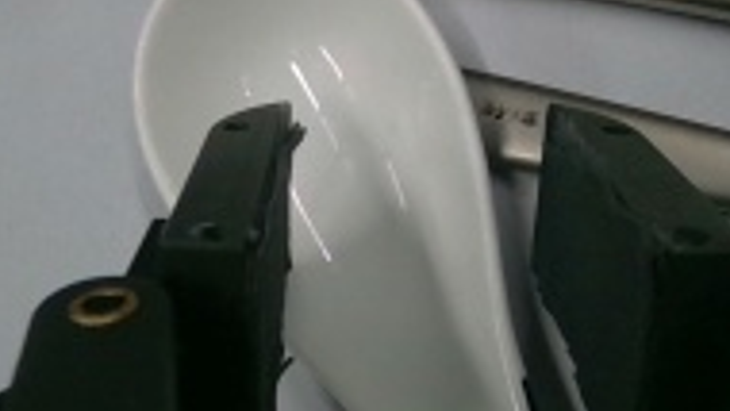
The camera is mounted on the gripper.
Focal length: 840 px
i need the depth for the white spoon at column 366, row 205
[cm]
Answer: 9.5 centimetres
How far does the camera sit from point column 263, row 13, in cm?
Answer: 9.8 centimetres
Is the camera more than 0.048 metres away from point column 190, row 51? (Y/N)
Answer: Y
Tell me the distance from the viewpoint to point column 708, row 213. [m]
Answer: 0.070 metres
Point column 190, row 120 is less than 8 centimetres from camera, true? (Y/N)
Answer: N
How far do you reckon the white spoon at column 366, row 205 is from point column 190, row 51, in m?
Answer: 0.028 metres
